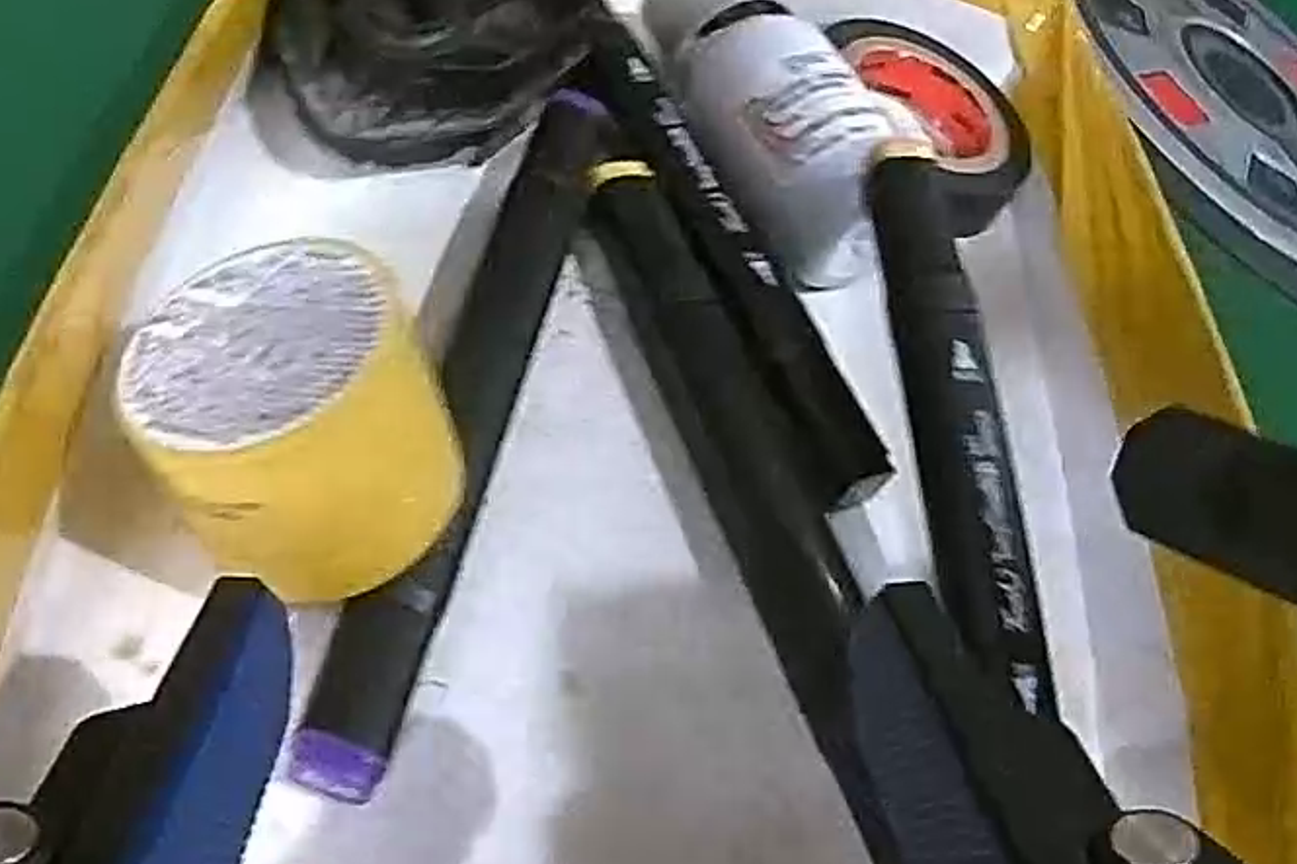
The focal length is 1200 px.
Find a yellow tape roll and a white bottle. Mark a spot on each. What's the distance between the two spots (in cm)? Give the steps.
Yellow tape roll: at (279, 400), depth ≈ 13.6 cm
White bottle: at (788, 127), depth ≈ 22.6 cm
Difference across the image ≈ 8.7 cm
Depth difference = 22.6 − 13.6 = 9.0 cm
Total distance = √(difference across the image² + depth difference²) = √(8.7² + 9.0²) = 12.5 cm
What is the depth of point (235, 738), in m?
0.10
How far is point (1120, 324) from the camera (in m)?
0.23
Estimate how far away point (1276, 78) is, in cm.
40.6
